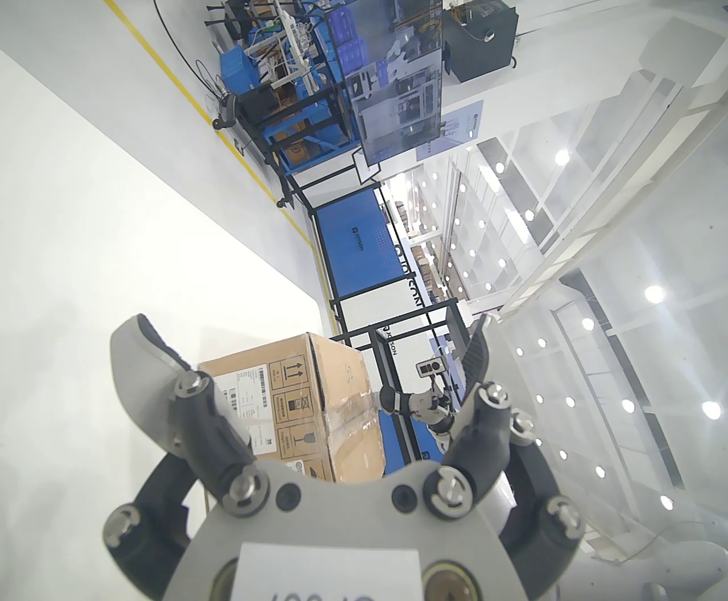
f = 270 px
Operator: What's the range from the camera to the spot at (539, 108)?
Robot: 3.31 m.
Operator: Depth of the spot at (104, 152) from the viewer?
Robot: 0.30 m.
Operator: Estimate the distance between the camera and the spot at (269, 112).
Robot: 2.30 m.
